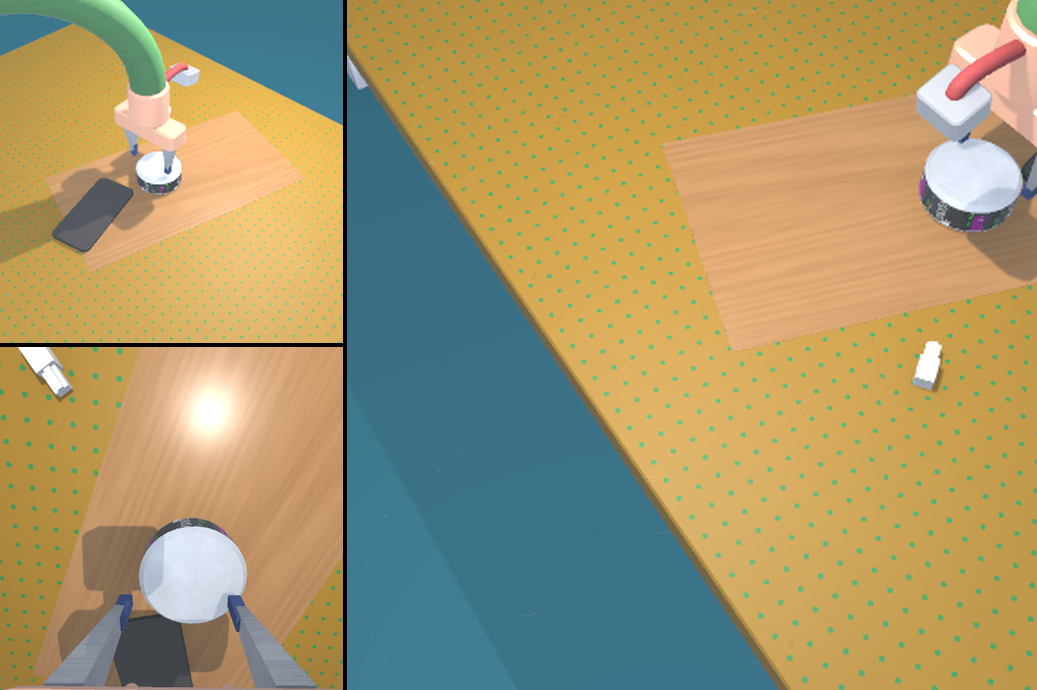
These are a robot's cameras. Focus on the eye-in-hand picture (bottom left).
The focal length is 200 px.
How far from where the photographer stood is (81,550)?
0.606ft

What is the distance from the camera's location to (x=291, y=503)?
16.8 centimetres

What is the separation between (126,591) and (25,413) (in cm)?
17.2

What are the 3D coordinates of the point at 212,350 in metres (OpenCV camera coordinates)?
(0.031, -0.123, 0.143)

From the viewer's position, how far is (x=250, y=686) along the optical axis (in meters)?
0.220

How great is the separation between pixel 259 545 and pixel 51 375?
8.28 inches

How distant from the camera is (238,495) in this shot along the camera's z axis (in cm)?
16.8

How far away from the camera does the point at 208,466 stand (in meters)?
0.163

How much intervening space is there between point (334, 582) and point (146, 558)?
0.607ft

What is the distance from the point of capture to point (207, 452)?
160 mm

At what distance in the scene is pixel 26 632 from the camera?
20.9cm

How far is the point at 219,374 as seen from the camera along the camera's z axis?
0.147m

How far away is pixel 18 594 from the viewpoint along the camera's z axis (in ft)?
0.651

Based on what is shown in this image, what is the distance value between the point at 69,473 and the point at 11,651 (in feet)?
0.663

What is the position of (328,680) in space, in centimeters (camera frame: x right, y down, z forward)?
(17.8, 18.4, 21.5)

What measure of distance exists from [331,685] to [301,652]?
2.43 inches

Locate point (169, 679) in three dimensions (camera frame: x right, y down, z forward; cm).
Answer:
(-0.2, 17.2, 20.9)

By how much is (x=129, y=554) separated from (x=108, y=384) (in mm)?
139
